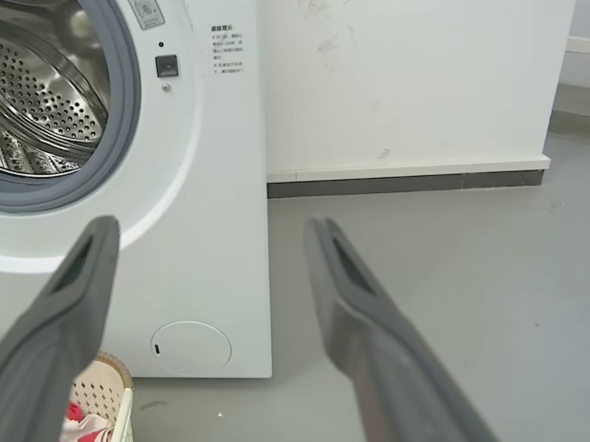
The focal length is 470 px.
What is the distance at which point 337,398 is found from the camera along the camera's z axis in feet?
2.345

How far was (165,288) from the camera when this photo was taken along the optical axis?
597mm

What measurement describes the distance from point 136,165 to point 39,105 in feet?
1.472

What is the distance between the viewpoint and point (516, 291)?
3.069 ft

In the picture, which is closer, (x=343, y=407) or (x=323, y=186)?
(x=343, y=407)

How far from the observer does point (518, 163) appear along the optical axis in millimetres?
1229

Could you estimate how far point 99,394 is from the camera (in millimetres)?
587

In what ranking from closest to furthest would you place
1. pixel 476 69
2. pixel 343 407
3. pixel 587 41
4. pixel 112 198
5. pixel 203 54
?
pixel 203 54
pixel 112 198
pixel 343 407
pixel 476 69
pixel 587 41

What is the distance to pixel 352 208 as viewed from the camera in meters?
1.188

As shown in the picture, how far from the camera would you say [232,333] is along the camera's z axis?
0.649m

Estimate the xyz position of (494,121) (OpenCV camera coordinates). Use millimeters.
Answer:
(446, -232, 1171)

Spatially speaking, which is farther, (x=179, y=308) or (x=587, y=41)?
(x=587, y=41)

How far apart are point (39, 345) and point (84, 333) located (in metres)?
0.011

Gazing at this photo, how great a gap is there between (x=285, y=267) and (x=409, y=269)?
23.8 centimetres

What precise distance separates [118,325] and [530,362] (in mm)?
616

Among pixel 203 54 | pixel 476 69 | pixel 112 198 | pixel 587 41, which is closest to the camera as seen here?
pixel 203 54

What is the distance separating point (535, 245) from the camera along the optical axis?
105.7cm

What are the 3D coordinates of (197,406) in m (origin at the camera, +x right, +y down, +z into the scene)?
(-0.144, 0.272, 0.690)

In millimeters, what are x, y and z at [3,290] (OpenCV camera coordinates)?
(-391, 95, 579)

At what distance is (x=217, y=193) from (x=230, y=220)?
0.038 meters

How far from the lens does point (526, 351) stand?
31.93 inches

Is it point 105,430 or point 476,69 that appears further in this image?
point 476,69

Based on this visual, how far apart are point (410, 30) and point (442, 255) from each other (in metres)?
0.476
